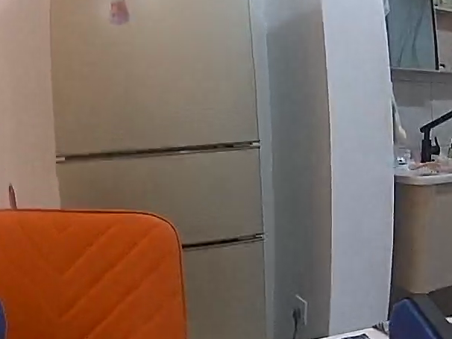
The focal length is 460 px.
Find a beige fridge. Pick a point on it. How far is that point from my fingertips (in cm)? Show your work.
Where the fingertips would meet: pixel (192, 281), depth ≈ 13.1 cm
Beige fridge: pixel (152, 59), depth ≈ 112.2 cm
Forward = object depth - fingertip depth = 112.2 - 13.1 = 99.1 cm
Right of the fingertips ≈ -10.2 cm
Down from the fingertips ≈ -28.9 cm
Straight-line distance = √(forward² + right² + down²) = √(99.1² + (-10.2)² + (-28.9)²) = 103.7 cm
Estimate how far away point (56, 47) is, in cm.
107.0
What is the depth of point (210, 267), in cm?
118.0
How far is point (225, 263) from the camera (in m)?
1.19
